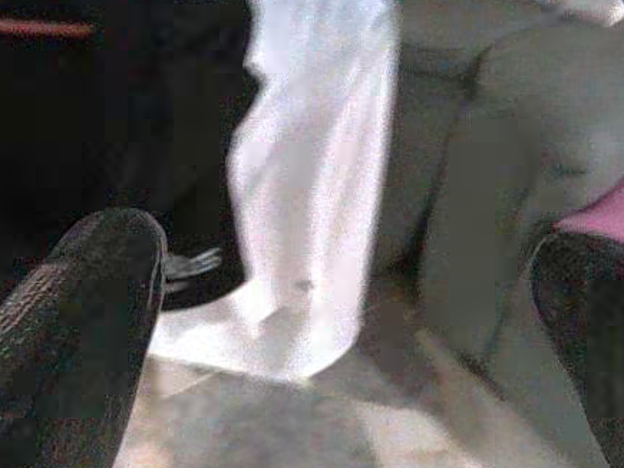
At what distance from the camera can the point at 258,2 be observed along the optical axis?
1.776 ft

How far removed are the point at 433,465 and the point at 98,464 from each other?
3.053ft

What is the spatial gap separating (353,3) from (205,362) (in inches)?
23.20

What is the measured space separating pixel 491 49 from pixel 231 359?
582 millimetres

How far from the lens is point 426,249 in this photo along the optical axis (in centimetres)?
98.0

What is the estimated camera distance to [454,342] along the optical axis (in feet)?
3.369

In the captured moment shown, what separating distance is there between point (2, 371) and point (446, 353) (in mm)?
1079

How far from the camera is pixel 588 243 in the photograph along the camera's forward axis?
89mm

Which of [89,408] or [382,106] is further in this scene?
[382,106]

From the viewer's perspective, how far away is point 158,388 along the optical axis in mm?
968

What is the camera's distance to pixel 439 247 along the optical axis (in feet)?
3.114

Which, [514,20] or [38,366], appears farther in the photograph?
[514,20]

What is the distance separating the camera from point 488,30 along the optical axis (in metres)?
0.808

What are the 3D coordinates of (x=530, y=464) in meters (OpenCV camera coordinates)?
(0.346, 0.365, 0.937)

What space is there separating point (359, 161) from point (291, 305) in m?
0.224

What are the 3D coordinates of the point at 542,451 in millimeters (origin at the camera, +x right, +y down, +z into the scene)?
(374, 351, 955)

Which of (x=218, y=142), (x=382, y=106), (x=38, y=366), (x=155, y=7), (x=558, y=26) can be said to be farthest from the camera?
(x=558, y=26)

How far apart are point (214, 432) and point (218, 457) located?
3.9cm

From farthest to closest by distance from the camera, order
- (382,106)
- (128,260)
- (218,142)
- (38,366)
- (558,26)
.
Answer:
(558,26) → (382,106) → (218,142) → (128,260) → (38,366)

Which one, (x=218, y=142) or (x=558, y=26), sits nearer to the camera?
(x=218, y=142)

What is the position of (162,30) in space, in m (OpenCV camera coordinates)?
(-0.097, -0.133, 0.376)

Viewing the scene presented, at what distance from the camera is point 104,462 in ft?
0.264

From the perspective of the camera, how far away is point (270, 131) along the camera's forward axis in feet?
2.027
